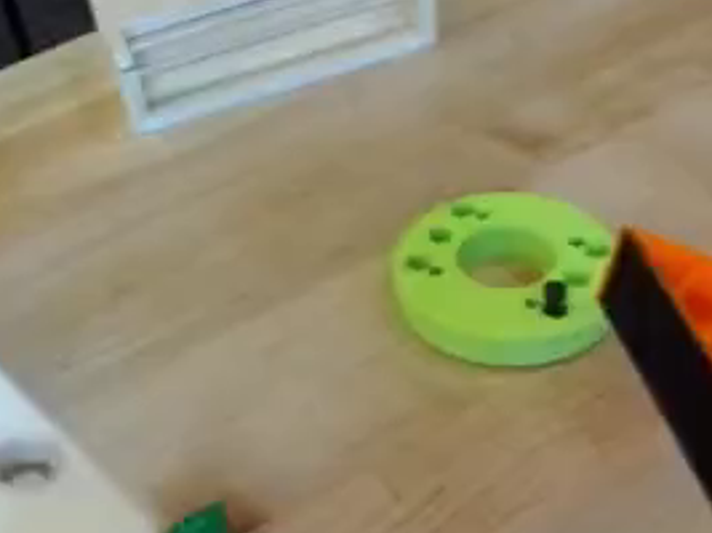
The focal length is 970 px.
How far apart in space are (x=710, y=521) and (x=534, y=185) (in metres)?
0.183

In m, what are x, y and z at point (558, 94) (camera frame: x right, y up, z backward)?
(0.102, 0.090, -0.531)

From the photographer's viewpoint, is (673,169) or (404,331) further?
(673,169)

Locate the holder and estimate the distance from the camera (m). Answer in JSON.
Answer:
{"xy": [462, 310], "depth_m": 0.392}

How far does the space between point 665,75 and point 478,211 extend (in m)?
0.160

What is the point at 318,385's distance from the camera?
1.293 feet

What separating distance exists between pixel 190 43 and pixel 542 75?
0.635ft

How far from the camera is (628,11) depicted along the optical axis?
587mm

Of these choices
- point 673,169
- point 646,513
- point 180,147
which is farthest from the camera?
point 180,147

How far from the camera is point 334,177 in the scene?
0.495 m

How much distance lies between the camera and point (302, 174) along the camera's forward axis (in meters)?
0.499

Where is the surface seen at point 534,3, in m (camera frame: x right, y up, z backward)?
(0.104, 0.157, -0.607)

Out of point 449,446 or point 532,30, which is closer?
point 449,446

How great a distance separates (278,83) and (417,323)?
21.4 centimetres

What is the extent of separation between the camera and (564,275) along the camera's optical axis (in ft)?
1.325

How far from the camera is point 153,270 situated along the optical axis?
454 millimetres

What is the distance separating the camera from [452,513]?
0.348 meters

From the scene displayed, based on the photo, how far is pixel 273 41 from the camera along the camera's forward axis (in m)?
0.567
